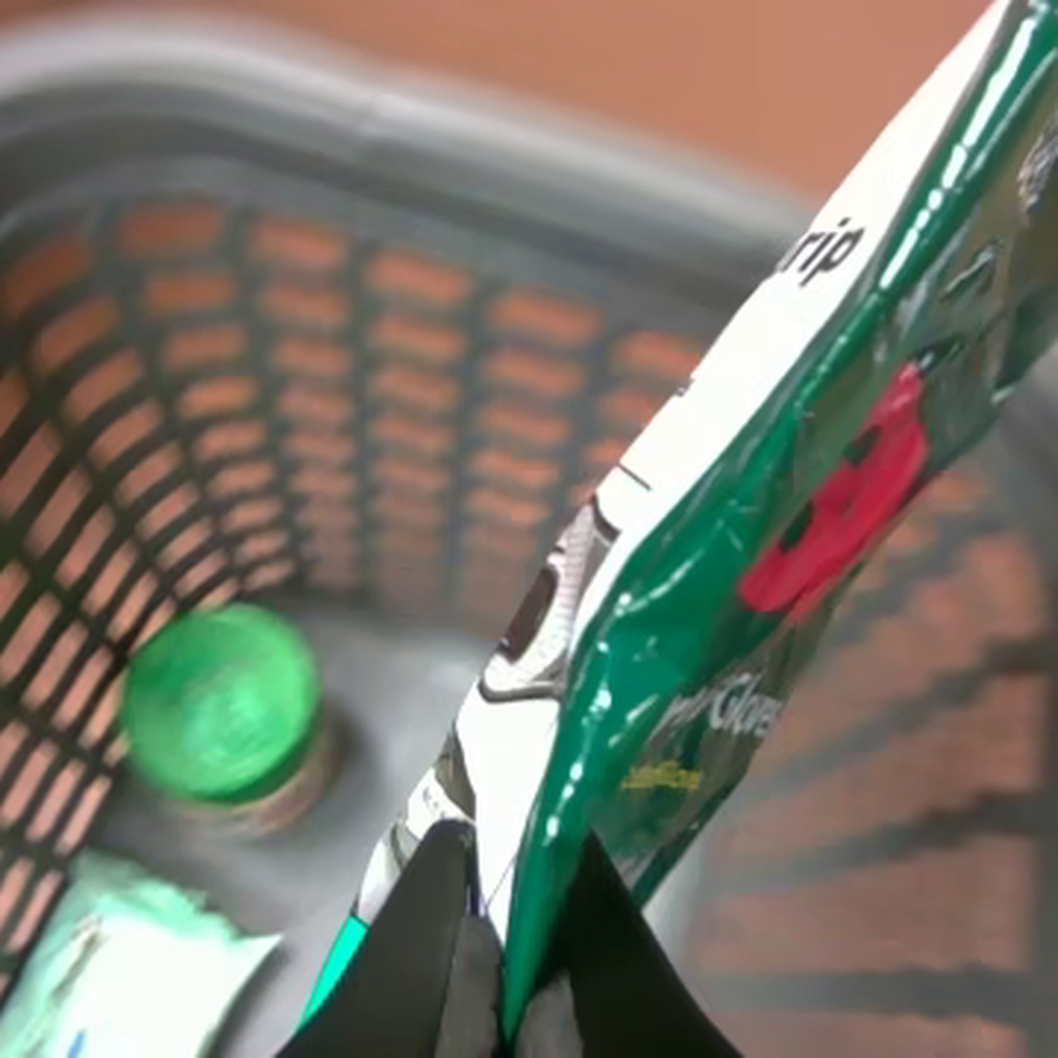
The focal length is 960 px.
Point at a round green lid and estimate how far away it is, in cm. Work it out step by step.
Position in the image: (221, 677)
Endpoints: (207, 801), (231, 605)
Apparent size = √((231 - 207)² + (801 - 605)²) = 197 px
Real size ≈ 6.6 cm
Depth = focal length · real size / apparent size = 960 · 6.6 / 197 = 32.2 cm
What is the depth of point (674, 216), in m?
0.213
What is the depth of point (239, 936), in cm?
34.3
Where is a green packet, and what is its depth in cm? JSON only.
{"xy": [671, 680], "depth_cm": 9.2}
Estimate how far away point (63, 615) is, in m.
0.306
